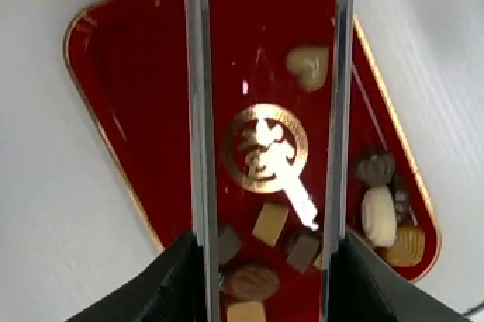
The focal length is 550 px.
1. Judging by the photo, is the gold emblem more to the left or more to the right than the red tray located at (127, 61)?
right
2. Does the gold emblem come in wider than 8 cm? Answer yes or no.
no
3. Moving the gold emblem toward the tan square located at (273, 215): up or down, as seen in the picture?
down
